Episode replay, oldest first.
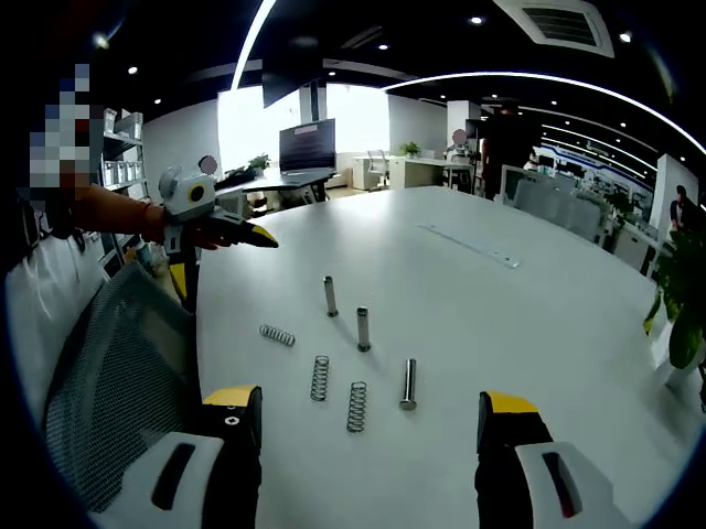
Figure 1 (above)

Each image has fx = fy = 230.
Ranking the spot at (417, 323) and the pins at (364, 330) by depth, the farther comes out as the spot at (417, 323).
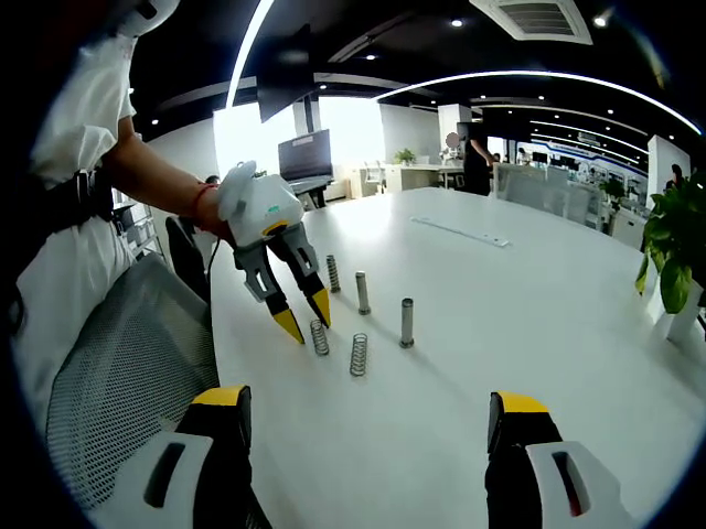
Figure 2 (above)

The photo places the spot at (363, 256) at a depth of 476 mm.
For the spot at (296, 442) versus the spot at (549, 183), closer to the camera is the spot at (296, 442).
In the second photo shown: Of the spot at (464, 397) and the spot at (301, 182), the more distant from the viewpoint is the spot at (301, 182).
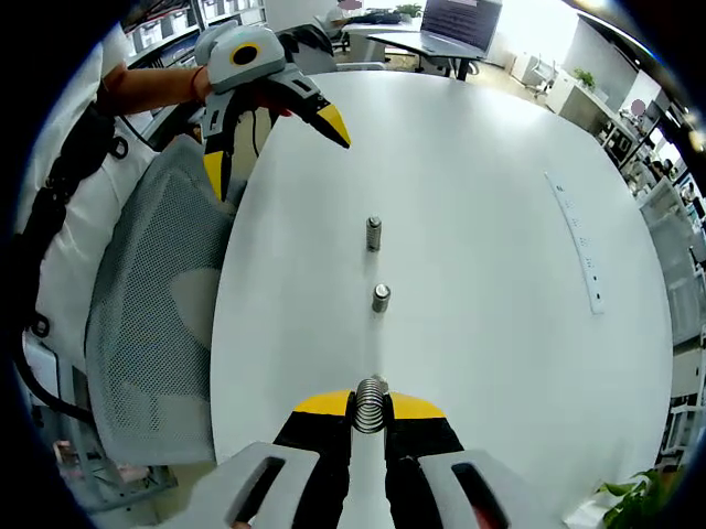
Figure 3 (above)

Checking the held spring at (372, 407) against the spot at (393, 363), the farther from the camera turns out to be the spot at (393, 363).
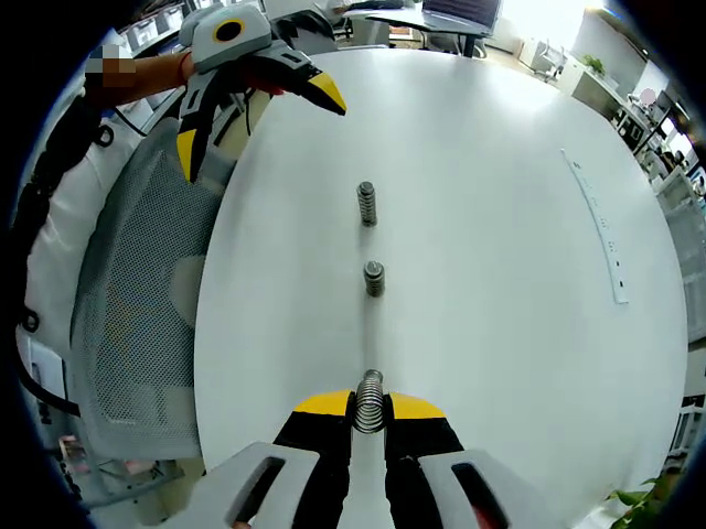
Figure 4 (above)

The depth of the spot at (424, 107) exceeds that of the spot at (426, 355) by 99 mm.
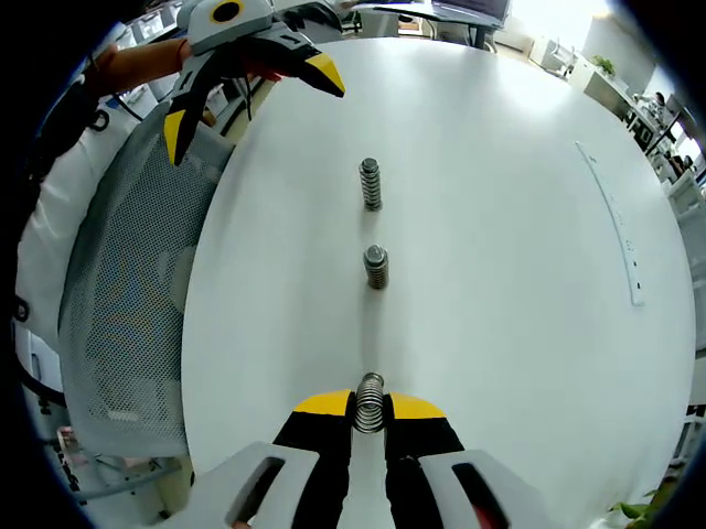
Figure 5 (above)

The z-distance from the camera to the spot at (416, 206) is 211 mm.
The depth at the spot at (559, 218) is 195 mm.
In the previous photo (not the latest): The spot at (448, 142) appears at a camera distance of 273 mm.
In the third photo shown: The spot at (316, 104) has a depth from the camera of 171 mm.
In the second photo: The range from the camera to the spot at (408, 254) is 468 mm.
